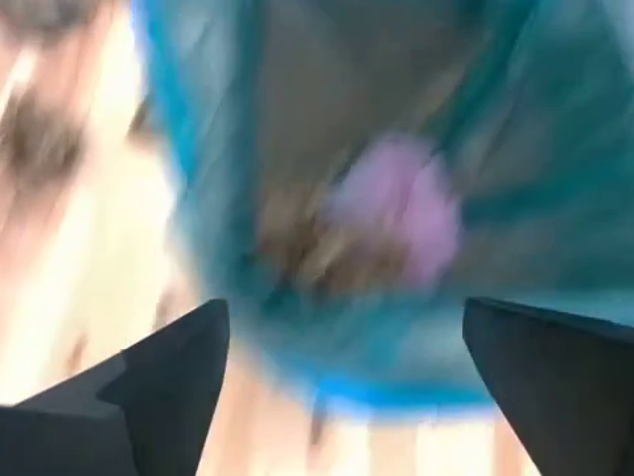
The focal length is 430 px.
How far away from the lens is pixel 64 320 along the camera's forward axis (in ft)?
1.048

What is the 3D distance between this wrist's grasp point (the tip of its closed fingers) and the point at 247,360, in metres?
0.244

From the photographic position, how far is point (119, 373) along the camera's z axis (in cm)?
6.7

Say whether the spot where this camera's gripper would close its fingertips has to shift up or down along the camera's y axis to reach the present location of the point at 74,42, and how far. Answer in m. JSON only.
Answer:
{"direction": "up", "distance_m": 0.210}

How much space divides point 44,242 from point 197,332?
322mm

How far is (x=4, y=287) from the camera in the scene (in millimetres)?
320

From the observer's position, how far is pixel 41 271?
0.330m

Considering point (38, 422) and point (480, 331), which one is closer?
point (38, 422)

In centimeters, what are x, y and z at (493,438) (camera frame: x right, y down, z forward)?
(14.2, 16.1, 34.4)

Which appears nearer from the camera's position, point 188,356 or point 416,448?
point 188,356

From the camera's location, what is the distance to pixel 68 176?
14.22 inches

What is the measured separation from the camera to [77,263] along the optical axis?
0.337 m

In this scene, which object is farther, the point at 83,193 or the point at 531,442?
the point at 83,193

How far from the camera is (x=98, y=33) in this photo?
41.8 cm

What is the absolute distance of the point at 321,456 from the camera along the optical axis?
0.317 metres

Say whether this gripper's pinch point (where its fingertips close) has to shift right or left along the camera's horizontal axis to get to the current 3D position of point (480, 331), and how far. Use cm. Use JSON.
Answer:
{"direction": "right", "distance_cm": 3.0}

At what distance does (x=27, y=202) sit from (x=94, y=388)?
0.356m

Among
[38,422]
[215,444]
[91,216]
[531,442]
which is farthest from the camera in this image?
[91,216]

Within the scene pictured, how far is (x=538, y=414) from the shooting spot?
0.256 ft

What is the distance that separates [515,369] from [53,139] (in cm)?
41.0

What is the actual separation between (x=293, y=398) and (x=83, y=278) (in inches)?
7.54

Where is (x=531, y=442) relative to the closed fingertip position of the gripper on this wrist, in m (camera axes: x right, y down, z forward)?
(0.032, 0.018, -0.030)

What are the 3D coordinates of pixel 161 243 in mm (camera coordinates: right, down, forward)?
(-130, 5, 355)

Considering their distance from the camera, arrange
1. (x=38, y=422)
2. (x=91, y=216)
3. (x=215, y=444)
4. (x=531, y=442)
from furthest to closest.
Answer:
(x=91, y=216) > (x=215, y=444) > (x=531, y=442) > (x=38, y=422)

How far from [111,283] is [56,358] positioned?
67mm

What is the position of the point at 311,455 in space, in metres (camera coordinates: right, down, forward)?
(-0.005, 0.162, 0.316)
